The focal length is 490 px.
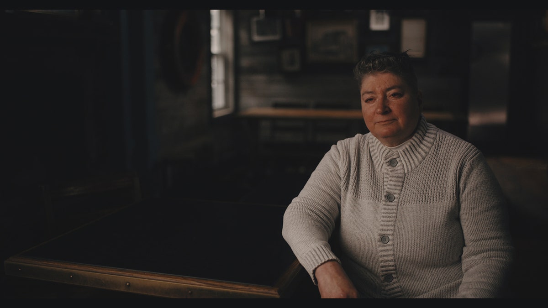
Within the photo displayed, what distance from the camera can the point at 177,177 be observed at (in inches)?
166

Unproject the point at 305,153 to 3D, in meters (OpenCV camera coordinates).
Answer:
(0.37, -0.01, 5.75)

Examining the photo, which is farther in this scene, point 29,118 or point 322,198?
point 29,118

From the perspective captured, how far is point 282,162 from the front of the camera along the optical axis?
650 cm

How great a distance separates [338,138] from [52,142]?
15.8ft

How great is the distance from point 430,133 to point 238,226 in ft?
2.50

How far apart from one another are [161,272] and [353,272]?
24.5 inches

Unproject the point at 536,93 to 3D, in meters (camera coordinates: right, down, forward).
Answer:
(4.01, -0.93, 7.48)

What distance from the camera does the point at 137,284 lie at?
1360mm

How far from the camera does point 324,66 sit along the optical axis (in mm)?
7629

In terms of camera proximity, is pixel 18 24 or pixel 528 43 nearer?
pixel 18 24

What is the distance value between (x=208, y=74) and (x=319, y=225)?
5.17 meters

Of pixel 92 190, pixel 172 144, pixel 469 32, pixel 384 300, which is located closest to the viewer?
pixel 384 300

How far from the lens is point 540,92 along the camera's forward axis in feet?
23.9

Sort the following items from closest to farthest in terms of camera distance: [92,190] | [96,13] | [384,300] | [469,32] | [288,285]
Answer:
[384,300] → [288,285] → [92,190] → [96,13] → [469,32]

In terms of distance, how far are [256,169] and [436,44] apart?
3439 mm

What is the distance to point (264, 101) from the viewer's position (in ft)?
26.2

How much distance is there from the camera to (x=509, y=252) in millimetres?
1446

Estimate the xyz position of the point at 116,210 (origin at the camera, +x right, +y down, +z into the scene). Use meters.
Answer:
(-0.69, 0.25, 2.15)

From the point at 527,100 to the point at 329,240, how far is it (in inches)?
278

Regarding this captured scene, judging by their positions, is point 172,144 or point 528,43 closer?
point 172,144

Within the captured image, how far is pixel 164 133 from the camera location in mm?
5164

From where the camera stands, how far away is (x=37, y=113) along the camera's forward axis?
11.4 ft
